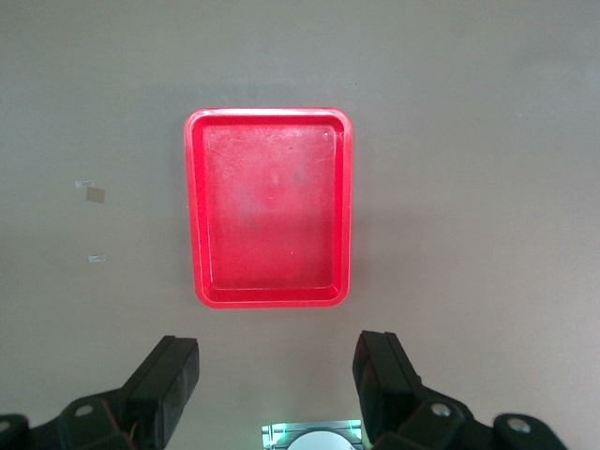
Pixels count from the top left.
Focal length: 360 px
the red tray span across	26.2 centimetres.
